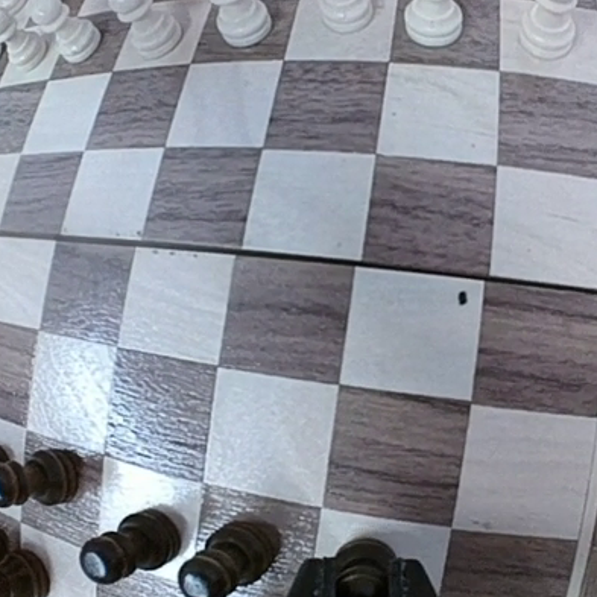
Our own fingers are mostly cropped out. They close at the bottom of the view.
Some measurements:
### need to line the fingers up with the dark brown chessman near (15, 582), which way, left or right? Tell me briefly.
left

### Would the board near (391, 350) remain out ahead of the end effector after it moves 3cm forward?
Yes

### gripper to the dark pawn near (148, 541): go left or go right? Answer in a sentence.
The answer is left.

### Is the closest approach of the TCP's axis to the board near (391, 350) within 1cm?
No

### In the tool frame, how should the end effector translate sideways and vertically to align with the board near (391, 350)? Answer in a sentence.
The sideways and vertical offset from the gripper's axis to the board near (391, 350) is 0.7cm to the right and 3.1cm up.

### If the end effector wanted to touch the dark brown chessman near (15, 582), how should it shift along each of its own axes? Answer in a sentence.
It's 9.8cm to the left, 2.9cm down and 0.7cm forward.

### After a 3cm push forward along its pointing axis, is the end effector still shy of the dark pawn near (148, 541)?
No

